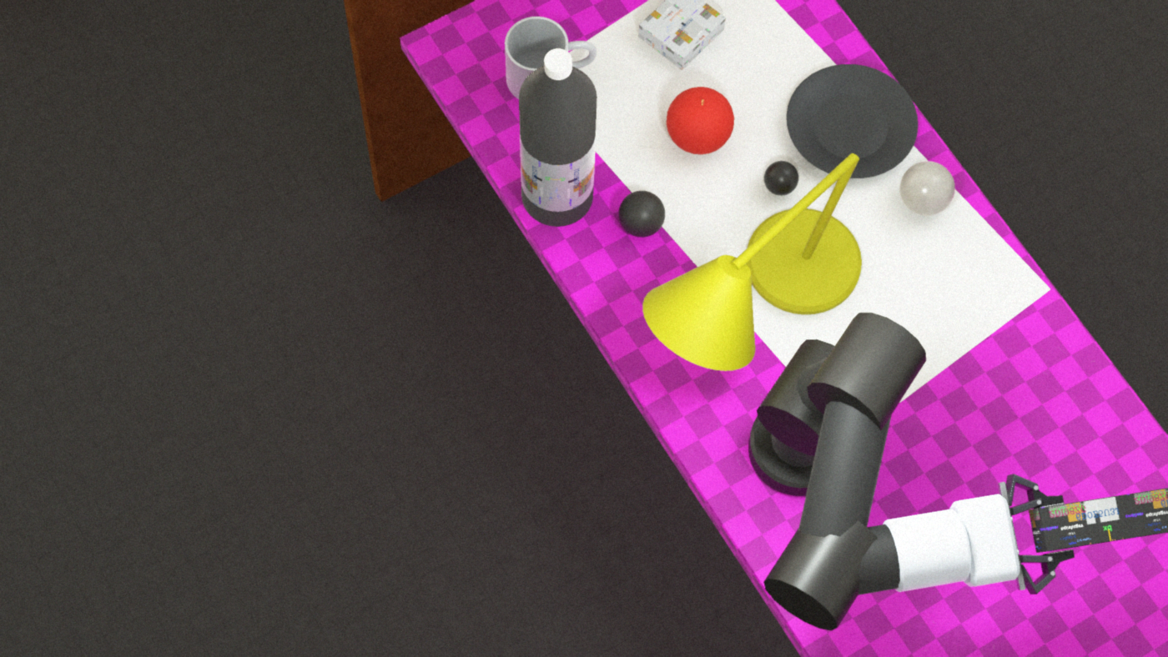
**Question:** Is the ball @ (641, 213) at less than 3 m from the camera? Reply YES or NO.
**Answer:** YES

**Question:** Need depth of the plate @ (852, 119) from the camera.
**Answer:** 2.58 m

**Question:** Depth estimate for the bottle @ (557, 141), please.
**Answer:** 2.33 m

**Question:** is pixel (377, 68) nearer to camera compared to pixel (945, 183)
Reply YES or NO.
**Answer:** NO

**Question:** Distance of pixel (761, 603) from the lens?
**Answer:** 3.01 m

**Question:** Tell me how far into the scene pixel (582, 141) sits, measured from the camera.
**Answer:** 2.35 m

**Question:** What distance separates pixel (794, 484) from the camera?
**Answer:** 2.35 m

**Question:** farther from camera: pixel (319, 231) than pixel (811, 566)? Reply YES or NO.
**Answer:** YES

